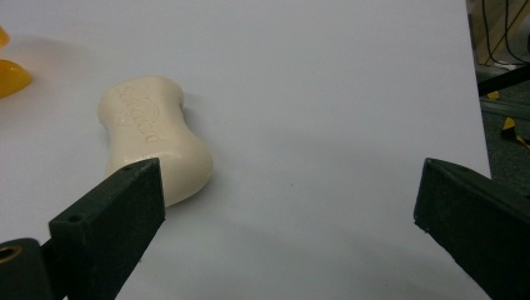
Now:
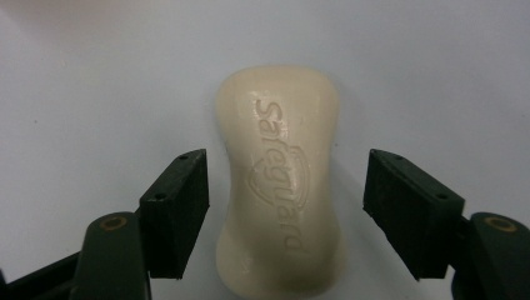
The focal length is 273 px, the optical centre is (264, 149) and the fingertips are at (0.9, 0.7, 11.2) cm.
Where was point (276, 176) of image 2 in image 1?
[134, 113]
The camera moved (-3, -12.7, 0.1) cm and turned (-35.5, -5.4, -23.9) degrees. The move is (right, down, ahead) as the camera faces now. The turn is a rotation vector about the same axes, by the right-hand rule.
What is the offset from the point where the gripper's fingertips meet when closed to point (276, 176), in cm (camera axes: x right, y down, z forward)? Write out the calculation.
Match in image 1: (134, 113)
Lens distortion: small
With the camera's turn undone = (134, 113) rotated by (35.5, 5.4, 23.9) degrees = (196, -168)
Shift in y = -168 - 176 = -344 px
Pixels from centre = -168 - 149 = -317 px
Depth = (focal length * move down - pixels from centre * move ahead) / shift = (273 * (-12.7) - (-317) * 0.1) / (-344) = (-3467.1 - (-31.7)) / (-344) = -3435.4 / (-344) = 10.0 cm
Right of the camera = (x - centre x) * depth / focal length = (276 - 264) * 10.0 / 273 = 0.4 cm
Down from the camera = (y - centre y) * depth / focal length = (176 - 149) * 10.0 / 273 = 1.0 cm
From the fingertips = (right, down, depth) - fingertips = (0.4, 1.0, 10.0) - (0.9, 0.7, 11.2) = (-0.5, 0.3, -1.2) cm
Between the fingers? yes
